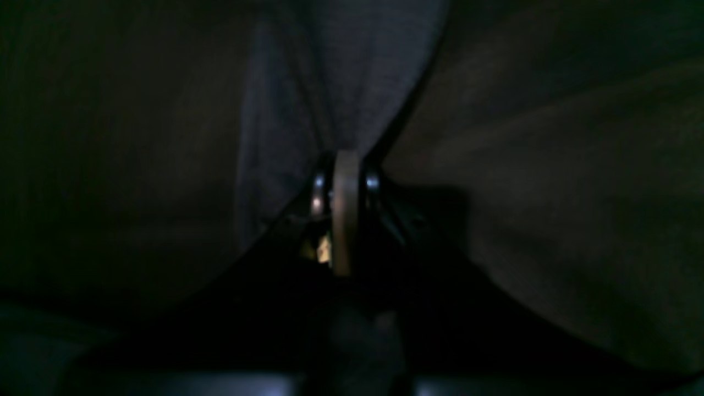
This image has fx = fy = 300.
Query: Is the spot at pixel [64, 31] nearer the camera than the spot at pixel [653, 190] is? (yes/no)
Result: no
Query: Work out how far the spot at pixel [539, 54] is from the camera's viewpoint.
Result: 101 mm
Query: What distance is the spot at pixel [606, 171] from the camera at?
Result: 101 mm
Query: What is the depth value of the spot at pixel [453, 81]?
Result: 107 mm
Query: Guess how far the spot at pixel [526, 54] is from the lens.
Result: 102 mm
